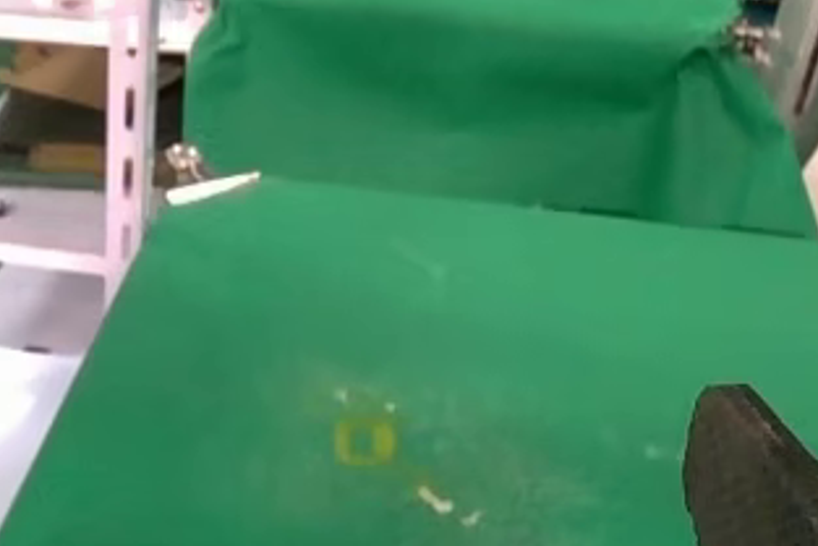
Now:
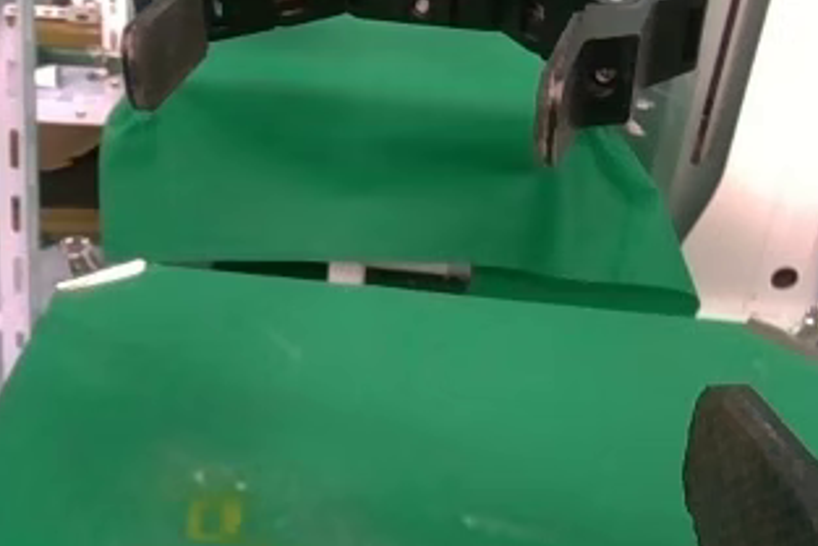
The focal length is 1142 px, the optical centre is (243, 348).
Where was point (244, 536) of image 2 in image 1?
[400, 461]
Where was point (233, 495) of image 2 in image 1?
[383, 416]
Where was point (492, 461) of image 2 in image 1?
[668, 388]
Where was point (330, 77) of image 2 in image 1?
out of view
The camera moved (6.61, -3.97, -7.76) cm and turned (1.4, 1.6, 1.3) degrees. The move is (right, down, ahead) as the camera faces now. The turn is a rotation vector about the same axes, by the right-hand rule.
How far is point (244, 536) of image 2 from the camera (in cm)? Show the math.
Same point in image 1: (400, 461)
Lens distortion: small
Without the rotation = (400, 461) rotated by (-1.4, -1.6, -1.3) degrees = (371, 486)
Disparity in x = 371 - 244 = 127 px
Pixels from centre = 371 - 243 = 128 px
Depth = (focal length * move right - pixels from centre * move ahead) / disparity = (1142 * 6.61 - 128 * (-7.76)) / 127 = (7548.62 - (-993.28)) / 127 = 8541.9 / 127 = 67.3 cm
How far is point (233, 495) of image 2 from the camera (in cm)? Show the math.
Same point in image 1: (383, 416)
Lens distortion: small
Without the rotation = (383, 416) rotated by (-1.4, -1.6, -1.3) degrees = (353, 441)
Disparity in x = 353 - 233 = 120 px
Pixels from centre = 353 - 243 = 110 px
Depth = (focal length * move right - pixels from centre * move ahead) / disparity = (1142 * 6.61 - 110 * (-7.76)) / 120 = (7548.62 - (-853.6)) / 120 = 8402.22 / 120 = 70.0 cm
